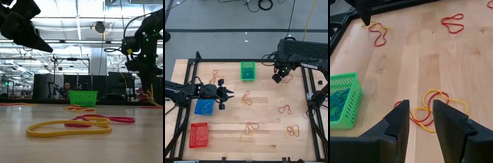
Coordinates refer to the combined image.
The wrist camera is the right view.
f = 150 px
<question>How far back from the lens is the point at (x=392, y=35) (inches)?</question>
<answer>18.3 inches.</answer>
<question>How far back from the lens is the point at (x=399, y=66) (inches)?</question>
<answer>14.5 inches.</answer>
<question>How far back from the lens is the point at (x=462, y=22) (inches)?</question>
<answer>16.5 inches.</answer>
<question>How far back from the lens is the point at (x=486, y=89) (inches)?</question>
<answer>10.8 inches.</answer>
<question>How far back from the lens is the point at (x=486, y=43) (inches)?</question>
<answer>13.7 inches.</answer>
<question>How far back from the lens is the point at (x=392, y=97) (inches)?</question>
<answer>12.4 inches.</answer>
